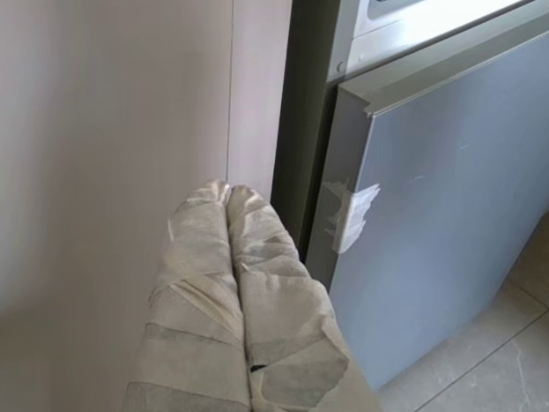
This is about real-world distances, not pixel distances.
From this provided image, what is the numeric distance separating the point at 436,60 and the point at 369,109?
0.122 meters

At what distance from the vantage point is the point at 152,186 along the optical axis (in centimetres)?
53.6

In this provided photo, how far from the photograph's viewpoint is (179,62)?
47.5 cm

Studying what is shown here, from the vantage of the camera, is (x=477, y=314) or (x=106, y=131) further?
(x=477, y=314)

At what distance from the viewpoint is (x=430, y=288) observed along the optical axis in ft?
3.261

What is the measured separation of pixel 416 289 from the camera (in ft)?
3.123

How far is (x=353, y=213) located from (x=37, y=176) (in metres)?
0.349

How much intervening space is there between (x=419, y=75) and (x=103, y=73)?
33.1 cm

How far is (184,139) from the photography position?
20.94 inches

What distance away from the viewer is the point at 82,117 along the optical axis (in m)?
0.435

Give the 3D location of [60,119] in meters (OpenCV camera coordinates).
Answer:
(-0.162, -0.066, 0.423)

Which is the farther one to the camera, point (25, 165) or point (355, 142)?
point (355, 142)

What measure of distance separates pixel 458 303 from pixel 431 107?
65.3cm

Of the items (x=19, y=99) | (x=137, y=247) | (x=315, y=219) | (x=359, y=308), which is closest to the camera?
(x=19, y=99)

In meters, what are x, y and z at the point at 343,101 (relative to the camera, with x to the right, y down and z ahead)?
(0.064, -0.102, 0.596)

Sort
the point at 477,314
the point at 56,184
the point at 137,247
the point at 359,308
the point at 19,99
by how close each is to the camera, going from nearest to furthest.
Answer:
the point at 19,99 → the point at 56,184 → the point at 137,247 → the point at 359,308 → the point at 477,314

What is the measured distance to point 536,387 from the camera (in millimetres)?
1293

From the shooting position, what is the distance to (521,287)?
146.9cm

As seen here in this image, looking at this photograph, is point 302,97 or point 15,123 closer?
point 15,123

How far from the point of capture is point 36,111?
40.4cm

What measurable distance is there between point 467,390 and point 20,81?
1150 millimetres

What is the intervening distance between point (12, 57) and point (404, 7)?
1.321 ft

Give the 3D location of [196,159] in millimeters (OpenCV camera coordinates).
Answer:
(-76, -45, 561)
